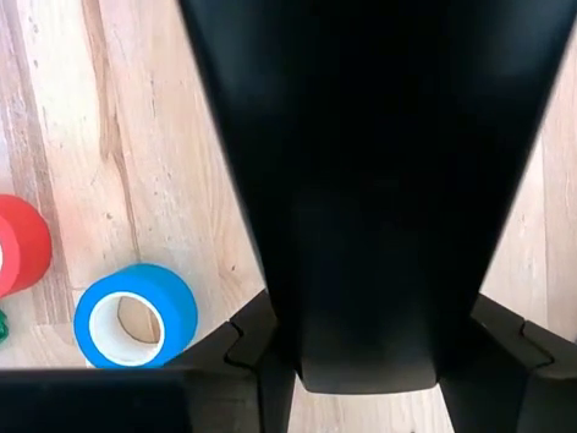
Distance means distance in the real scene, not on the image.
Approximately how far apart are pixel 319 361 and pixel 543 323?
19.0 cm

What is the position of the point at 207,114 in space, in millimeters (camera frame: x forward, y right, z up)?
(227, -45, 57)

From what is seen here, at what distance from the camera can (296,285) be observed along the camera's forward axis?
0.217 feet

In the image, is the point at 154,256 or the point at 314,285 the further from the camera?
the point at 154,256

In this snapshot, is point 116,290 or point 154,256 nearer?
point 116,290

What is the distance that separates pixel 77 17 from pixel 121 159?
8.2 centimetres

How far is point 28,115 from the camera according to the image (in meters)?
0.242

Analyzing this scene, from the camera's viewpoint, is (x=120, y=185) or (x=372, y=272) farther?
(x=120, y=185)

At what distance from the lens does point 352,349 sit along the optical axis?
0.265ft

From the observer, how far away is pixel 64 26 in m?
0.233

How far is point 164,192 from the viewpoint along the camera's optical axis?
0.236 metres

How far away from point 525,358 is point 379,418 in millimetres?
203

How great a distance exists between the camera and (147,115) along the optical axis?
23.2 cm

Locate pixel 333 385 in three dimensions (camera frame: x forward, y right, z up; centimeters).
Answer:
(9.6, 1.1, -4.2)

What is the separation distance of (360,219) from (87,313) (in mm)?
214

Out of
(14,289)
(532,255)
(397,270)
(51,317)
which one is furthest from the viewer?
(51,317)

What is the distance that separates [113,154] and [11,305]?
0.117 meters

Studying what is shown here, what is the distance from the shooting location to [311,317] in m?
0.073

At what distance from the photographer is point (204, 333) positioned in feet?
0.797

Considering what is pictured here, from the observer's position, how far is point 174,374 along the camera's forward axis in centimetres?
3.6

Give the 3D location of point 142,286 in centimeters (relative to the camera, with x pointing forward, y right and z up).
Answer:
(22.0, -7.8, -3.8)

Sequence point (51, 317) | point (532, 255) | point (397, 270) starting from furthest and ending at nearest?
point (51, 317) → point (532, 255) → point (397, 270)

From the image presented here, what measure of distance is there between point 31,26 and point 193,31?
0.255 meters
